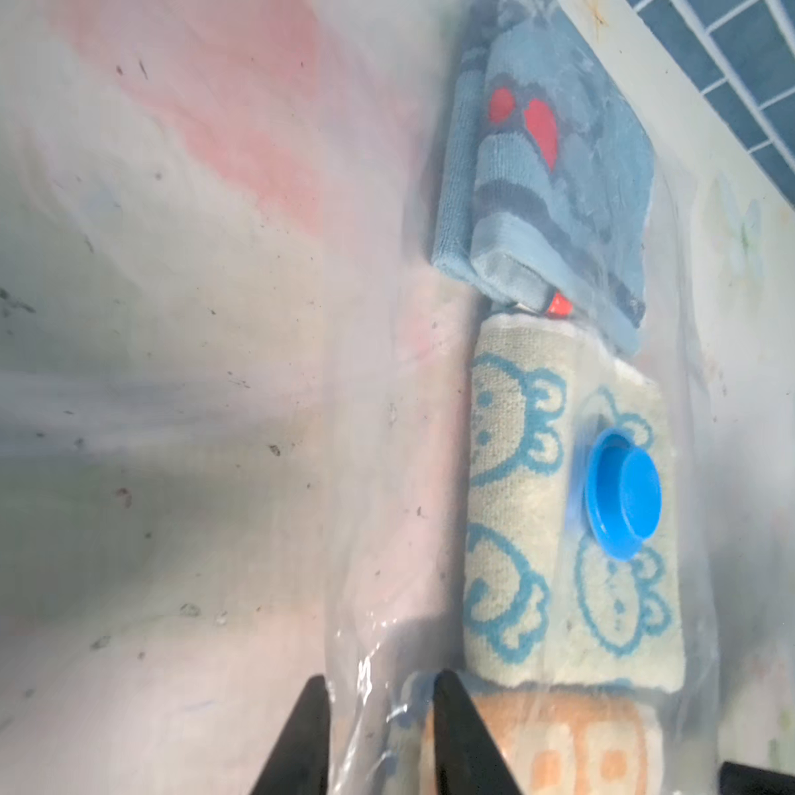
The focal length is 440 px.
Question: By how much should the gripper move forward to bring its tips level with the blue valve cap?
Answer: around 8.6cm

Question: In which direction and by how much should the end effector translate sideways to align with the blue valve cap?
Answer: 9.7cm to the right

